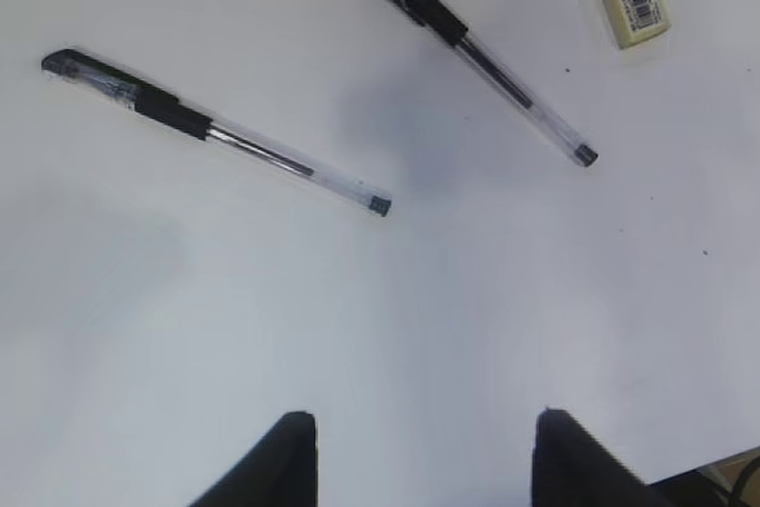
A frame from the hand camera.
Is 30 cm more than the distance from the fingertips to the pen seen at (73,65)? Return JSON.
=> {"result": true}
